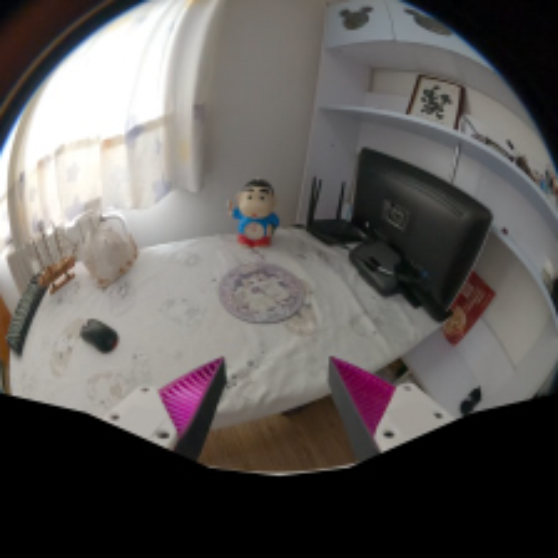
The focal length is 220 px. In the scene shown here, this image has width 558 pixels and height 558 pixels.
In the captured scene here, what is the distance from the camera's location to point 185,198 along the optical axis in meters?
0.816

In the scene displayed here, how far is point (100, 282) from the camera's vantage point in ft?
1.546

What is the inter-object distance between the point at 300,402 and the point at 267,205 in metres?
0.526

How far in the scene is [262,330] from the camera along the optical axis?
1.558 feet

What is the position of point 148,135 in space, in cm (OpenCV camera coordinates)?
(-43.9, -47.7, 50.4)

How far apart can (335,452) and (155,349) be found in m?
1.100

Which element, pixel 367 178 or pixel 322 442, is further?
pixel 322 442

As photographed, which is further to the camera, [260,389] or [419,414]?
[260,389]

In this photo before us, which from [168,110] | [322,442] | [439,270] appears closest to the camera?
[439,270]

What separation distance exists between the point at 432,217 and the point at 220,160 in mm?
786

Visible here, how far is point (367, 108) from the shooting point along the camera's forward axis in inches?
19.94

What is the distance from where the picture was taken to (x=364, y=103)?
29.34 inches

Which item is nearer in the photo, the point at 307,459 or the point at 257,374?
the point at 257,374

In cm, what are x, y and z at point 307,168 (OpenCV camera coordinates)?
(13.0, -50.4, 90.5)

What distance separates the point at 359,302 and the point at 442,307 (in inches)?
10.84

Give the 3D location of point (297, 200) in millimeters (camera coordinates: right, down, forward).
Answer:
(91, -384, 1032)

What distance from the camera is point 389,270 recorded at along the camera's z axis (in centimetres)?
58.9

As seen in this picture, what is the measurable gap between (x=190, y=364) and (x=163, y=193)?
661 millimetres

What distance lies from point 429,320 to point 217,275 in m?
0.668

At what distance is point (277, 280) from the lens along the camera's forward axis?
0.610m

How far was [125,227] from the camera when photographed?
74.1cm

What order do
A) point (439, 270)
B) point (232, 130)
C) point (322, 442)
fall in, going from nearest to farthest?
1. point (439, 270)
2. point (232, 130)
3. point (322, 442)

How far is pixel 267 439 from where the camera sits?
918 millimetres
